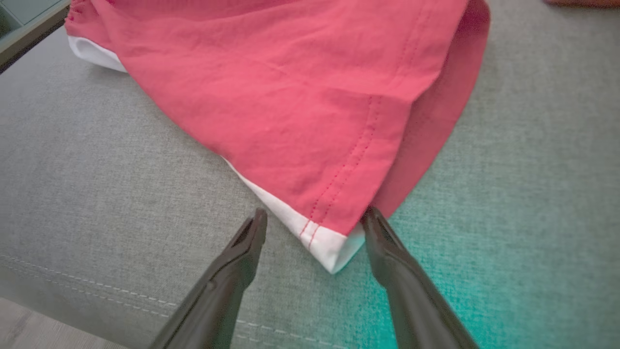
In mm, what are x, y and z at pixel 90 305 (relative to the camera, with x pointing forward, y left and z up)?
(126, 121, -61)

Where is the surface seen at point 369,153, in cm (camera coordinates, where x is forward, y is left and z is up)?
(10.0, -2.5, 1.7)

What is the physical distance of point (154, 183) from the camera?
0.131 m

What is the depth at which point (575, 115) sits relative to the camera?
0.320 feet

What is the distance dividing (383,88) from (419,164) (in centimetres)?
3.7

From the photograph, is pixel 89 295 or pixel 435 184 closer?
pixel 435 184

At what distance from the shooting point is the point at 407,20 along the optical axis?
0.108 metres

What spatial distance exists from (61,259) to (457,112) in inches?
9.05

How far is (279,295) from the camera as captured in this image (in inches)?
4.02

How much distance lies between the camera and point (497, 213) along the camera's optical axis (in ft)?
0.300

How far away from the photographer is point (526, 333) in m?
0.080

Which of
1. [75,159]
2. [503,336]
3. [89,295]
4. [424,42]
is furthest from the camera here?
[75,159]

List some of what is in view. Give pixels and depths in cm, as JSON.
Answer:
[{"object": "garment", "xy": [300, 97], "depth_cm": 12.0}]

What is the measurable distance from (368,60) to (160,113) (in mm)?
129

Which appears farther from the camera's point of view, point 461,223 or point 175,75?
point 175,75

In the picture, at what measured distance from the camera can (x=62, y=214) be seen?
141mm

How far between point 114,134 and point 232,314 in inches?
6.02

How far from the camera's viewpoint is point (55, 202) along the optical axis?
0.145m
